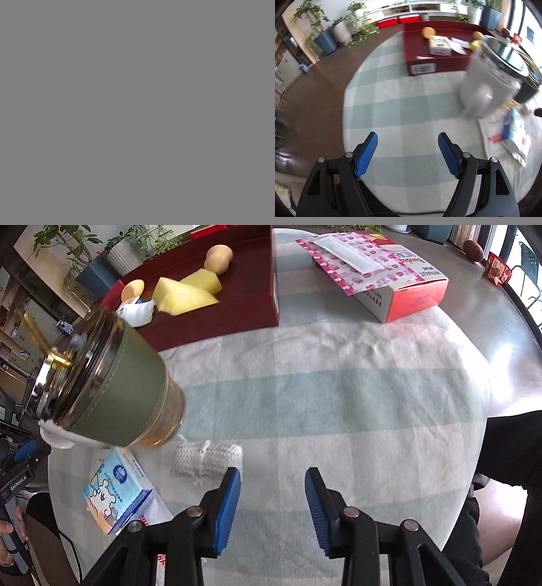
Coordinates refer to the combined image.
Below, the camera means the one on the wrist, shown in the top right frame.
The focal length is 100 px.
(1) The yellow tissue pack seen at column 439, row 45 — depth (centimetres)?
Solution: ~21.7 centimetres
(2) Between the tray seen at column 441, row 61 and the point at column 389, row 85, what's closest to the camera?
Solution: the tray seen at column 441, row 61
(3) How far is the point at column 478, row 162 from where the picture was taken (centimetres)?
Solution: ~6.2 centimetres
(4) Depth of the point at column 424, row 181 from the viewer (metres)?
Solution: ~0.132 metres
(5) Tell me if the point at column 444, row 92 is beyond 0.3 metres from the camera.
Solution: no
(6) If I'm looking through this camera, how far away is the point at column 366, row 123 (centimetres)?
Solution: ~18.7 centimetres
